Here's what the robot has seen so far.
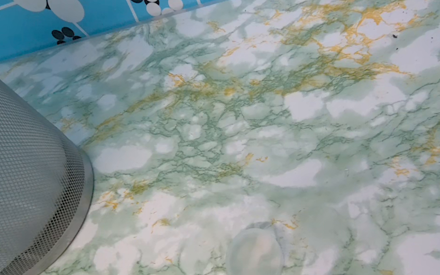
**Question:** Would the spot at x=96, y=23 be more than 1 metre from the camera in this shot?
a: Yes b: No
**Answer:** b

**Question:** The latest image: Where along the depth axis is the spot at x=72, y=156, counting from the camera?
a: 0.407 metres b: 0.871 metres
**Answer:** a

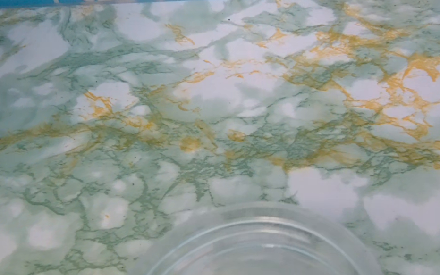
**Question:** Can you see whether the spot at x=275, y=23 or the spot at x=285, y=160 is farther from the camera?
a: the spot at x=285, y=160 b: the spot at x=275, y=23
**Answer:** b

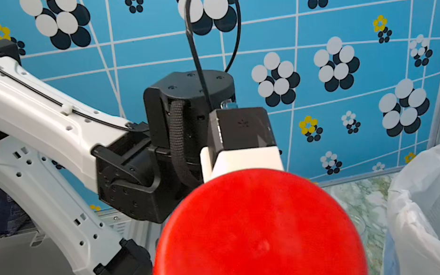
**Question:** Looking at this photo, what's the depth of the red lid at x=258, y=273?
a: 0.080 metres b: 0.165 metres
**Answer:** a

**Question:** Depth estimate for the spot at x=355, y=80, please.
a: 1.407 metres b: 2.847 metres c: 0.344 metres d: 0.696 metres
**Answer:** d

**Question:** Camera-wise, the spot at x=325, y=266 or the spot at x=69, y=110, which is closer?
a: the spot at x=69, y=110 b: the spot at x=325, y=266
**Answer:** b

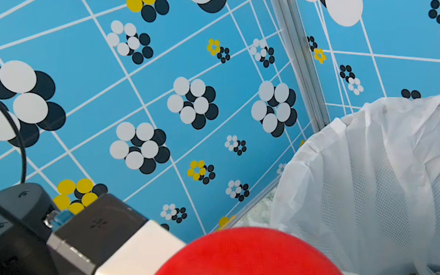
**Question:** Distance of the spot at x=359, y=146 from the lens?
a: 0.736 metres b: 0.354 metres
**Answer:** b

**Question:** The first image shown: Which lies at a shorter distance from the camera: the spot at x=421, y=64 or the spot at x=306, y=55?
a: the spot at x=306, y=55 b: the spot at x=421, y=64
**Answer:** b

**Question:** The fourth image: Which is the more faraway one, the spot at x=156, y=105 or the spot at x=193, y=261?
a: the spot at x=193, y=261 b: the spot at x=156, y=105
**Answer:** b

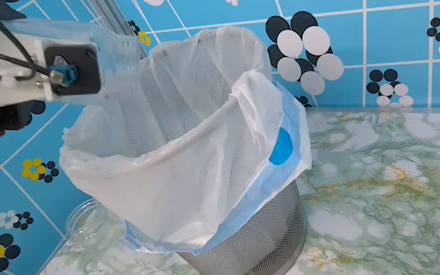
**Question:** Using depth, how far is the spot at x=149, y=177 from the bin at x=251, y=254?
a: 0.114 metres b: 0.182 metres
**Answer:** b

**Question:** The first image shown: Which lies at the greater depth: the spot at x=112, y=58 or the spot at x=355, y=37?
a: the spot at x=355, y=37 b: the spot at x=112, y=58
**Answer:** b

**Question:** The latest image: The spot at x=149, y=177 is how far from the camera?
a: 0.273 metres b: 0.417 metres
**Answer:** a

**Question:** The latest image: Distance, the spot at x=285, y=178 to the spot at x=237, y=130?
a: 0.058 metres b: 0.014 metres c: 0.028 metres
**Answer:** a

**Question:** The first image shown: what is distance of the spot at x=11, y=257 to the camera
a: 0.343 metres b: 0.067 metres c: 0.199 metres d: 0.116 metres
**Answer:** a

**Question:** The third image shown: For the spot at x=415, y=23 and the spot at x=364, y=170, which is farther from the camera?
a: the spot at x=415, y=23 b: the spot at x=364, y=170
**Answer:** b

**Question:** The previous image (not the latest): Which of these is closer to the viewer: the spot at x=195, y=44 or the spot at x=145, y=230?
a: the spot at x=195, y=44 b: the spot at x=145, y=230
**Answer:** b

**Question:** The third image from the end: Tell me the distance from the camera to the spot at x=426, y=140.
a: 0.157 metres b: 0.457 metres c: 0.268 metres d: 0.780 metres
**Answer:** d

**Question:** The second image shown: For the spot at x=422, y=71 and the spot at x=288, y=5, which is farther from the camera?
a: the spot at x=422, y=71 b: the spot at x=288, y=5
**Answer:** b

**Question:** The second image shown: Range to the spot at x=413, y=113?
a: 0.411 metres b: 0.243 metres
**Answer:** b

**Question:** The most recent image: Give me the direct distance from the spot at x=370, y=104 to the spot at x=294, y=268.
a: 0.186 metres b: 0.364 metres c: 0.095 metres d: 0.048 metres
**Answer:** b

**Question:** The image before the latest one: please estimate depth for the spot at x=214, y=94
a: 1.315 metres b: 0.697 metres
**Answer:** b

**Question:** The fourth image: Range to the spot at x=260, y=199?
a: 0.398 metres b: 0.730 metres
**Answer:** b

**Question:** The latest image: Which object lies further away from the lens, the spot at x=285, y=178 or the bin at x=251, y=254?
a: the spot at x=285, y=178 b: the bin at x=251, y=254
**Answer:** b

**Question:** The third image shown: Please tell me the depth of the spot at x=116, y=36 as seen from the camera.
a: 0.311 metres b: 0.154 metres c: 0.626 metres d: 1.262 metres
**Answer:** c

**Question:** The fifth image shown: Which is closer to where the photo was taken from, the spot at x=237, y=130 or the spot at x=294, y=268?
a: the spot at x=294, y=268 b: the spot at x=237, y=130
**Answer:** b

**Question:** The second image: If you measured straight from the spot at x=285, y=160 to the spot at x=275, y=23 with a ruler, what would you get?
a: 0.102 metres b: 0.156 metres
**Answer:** b

